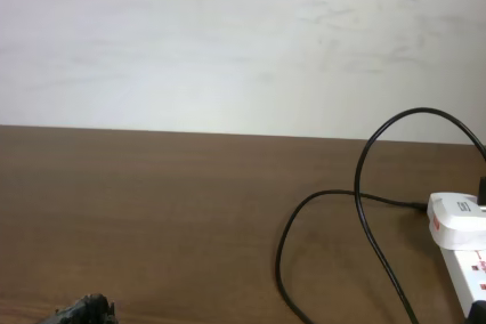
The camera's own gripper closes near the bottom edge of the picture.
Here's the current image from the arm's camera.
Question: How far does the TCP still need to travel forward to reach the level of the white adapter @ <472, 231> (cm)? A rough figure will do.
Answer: 21 centimetres

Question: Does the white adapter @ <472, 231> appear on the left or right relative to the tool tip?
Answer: Right

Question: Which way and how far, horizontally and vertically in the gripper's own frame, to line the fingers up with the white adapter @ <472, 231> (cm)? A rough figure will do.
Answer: Right 16 centimetres, down 11 centimetres

